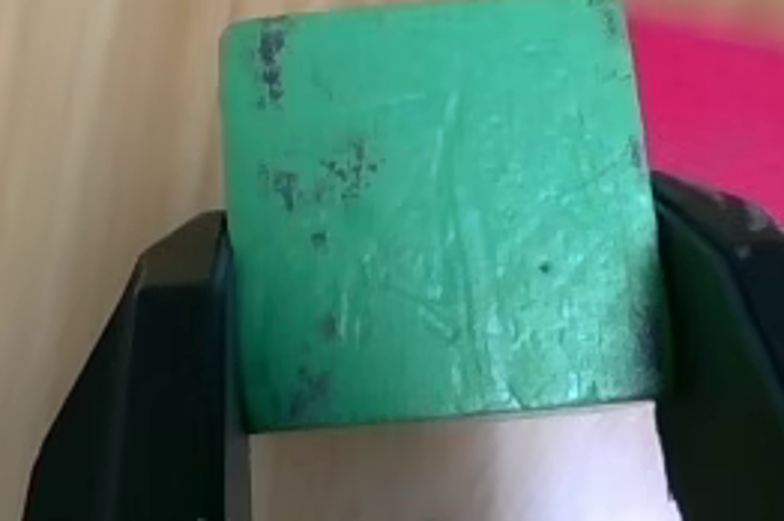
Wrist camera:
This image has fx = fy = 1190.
Estimate the green block's real width, not how big it looks in the image. (Unit: inches) Number only.
1.5
